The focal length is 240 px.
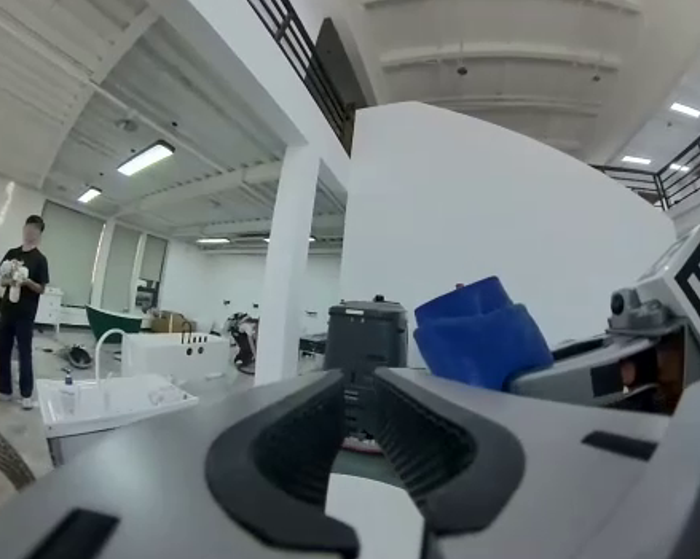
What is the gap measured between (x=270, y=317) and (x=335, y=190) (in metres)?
1.723

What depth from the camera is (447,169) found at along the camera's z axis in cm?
240.5

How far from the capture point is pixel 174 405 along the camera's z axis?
0.929m

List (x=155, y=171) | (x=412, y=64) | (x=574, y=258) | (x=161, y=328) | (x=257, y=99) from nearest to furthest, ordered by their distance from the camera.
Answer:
(x=257, y=99) → (x=574, y=258) → (x=155, y=171) → (x=412, y=64) → (x=161, y=328)

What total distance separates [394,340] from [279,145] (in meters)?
2.189

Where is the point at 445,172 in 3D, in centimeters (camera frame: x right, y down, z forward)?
(106.7, -118.5, 240.5)

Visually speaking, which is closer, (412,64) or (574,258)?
(574,258)

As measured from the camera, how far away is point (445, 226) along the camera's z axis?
2.345 meters

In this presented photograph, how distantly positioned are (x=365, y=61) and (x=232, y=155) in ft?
9.779

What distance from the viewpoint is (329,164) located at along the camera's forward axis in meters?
2.221

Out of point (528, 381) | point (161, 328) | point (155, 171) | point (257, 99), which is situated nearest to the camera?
point (528, 381)

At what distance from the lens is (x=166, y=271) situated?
540.9 centimetres

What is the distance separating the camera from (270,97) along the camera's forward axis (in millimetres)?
1332

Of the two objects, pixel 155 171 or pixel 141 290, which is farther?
pixel 141 290

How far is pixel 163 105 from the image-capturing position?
155.5 centimetres

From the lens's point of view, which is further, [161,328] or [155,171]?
[161,328]

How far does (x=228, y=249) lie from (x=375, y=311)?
6003 mm

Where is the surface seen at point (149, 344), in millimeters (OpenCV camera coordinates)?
(-2555, 879, 2561)

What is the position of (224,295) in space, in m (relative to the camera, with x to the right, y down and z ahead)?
(-3.478, 0.480, 6.287)

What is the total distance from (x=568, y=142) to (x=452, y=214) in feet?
23.459

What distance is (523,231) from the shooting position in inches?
82.63

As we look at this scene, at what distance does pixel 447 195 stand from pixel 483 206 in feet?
1.346

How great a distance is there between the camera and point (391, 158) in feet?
8.625
